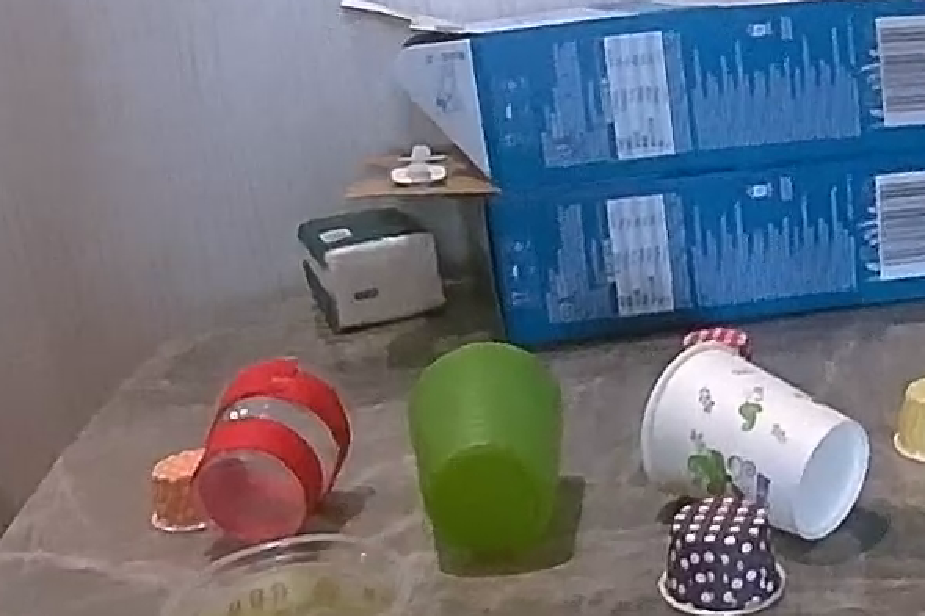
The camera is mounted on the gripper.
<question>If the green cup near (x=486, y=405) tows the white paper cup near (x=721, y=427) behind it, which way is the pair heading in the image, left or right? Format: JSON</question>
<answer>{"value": "left"}</answer>
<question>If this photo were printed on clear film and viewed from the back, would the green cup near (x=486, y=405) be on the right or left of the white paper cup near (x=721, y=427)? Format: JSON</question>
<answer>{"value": "right"}</answer>
